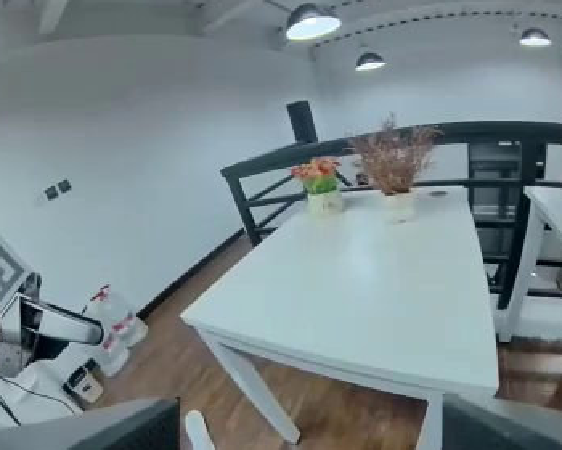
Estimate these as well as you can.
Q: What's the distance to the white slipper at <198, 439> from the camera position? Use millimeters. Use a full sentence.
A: The distance from the camera to the white slipper at <198, 439> is 892 millimeters.
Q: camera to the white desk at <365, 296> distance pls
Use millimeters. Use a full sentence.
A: From the lens, the white desk at <365, 296> is about 408 millimeters away.
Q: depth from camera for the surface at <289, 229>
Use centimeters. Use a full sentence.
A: The surface at <289, 229> is at a depth of 85.2 centimeters.
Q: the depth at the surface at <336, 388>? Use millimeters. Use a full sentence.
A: The surface at <336, 388> sits 963 millimeters from the camera.
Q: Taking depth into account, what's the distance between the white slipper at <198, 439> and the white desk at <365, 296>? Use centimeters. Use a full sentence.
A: The actual distance between the white slipper at <198, 439> and the white desk at <365, 296> is close to 119.3 centimeters.
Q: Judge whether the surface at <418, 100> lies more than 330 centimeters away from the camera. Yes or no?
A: yes
